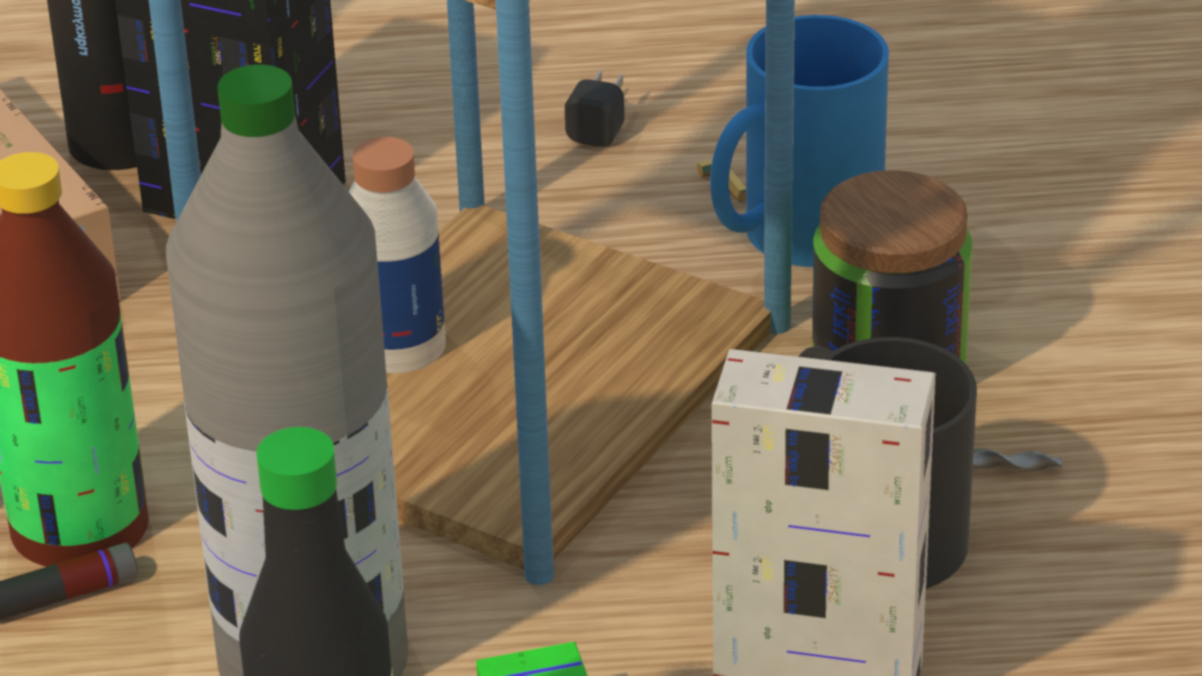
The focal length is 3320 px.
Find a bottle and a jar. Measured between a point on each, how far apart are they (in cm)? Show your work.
Bottle: at (62, 379), depth ≈ 151.7 cm
Jar: at (892, 262), depth ≈ 161.2 cm
Offset across the image ≈ 39.2 cm
Depth offset = 161.2 - 151.7 = 9.5 cm
Straight-line distance = √(offset across the image² + depth offset²) = √(39.2² + 9.5²) = 40.3 cm
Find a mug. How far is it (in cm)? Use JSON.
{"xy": [822, 125], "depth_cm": 171.4}
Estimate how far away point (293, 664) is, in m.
1.311
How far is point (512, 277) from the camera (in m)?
1.462
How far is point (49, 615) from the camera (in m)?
1.557
